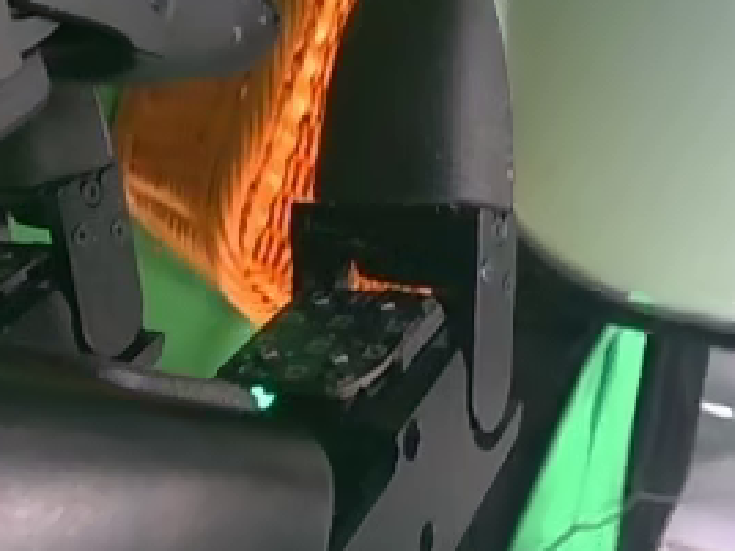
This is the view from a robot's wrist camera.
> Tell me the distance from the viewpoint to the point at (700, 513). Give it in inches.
That's 68.9 in.
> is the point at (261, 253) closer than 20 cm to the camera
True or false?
False.
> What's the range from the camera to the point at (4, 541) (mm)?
Its depth is about 73 mm.
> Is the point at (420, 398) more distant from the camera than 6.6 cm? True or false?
True.
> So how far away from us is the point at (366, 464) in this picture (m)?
I'd estimate 0.128 m.
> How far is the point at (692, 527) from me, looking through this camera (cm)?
Depth: 174.3 cm.
